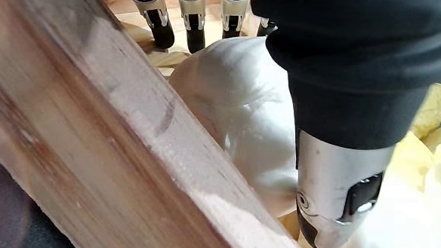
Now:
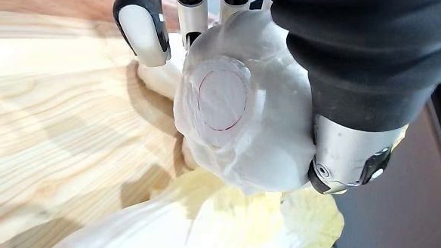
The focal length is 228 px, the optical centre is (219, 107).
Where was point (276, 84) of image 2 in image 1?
moved
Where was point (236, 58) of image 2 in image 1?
moved
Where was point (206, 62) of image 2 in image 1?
moved
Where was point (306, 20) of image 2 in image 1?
on the gripper
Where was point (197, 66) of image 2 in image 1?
moved
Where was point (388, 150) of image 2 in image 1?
on the gripper
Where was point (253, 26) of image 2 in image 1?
moved
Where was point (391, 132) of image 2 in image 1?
on the gripper
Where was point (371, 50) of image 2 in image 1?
on the gripper
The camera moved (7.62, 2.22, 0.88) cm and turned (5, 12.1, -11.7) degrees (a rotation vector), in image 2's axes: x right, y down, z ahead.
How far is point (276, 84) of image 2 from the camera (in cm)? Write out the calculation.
Match in image 1: it moved, so can't triangulate
Depth ≈ 9.0 cm
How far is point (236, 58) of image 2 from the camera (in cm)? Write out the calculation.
Match in image 1: it moved, so can't triangulate
Depth ≈ 9.8 cm
